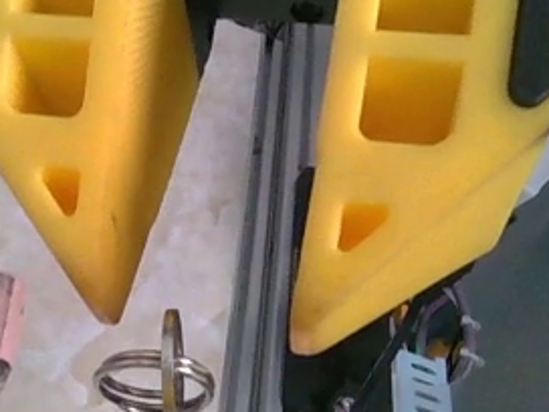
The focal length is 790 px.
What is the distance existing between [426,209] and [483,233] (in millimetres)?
10

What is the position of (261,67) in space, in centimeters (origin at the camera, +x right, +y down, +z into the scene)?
(-1.2, -11.5, 66.4)

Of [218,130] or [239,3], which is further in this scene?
[218,130]

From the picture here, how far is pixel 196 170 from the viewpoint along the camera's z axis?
0.556 m

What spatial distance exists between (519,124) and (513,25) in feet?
0.037

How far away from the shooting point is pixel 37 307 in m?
0.432

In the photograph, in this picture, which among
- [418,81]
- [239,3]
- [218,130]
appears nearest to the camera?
[418,81]

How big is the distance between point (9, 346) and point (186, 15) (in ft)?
0.848

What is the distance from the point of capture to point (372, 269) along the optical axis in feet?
0.313

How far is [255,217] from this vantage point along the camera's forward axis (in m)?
0.556

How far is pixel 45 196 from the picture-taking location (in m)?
0.100

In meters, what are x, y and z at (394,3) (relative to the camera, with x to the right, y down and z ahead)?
(0.014, -0.024, 0.098)

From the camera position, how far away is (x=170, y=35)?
0.121m

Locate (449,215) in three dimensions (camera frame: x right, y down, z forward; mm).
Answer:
(20, 1, 94)

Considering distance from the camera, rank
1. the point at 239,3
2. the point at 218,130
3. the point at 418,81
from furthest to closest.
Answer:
the point at 218,130
the point at 239,3
the point at 418,81

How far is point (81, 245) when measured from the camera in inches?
3.96

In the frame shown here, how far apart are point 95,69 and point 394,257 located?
1.71 inches

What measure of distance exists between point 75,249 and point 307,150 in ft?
1.727

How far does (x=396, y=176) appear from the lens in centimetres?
9.4

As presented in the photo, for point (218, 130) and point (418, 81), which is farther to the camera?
point (218, 130)

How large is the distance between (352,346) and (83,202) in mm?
416

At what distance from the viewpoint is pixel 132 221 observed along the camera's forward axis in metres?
0.111
